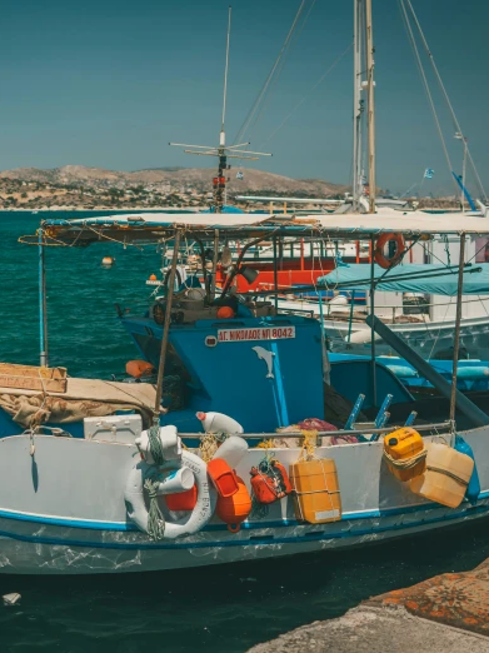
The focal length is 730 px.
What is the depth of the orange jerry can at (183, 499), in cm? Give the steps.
Opposite edges: (165, 505), (197, 494)
True size ≈ 34.2 cm
Apparent size = √((197 - 165)² + (505 - 494)²) = 34 px
Distance = focal length × true size / apparent size = 730 × 34.2 / 34 = 734.3 cm
